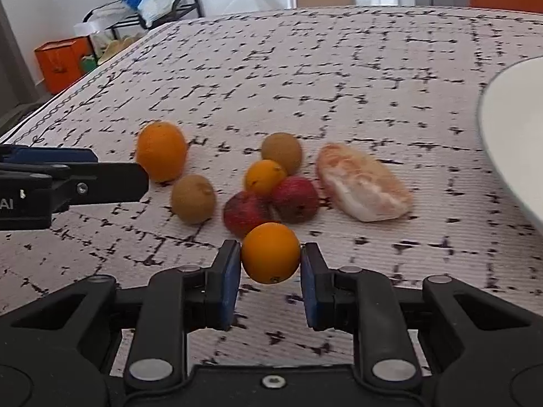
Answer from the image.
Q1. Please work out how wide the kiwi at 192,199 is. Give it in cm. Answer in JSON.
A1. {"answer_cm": 2.5}

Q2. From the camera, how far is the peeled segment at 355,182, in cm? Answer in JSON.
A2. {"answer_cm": 20.1}

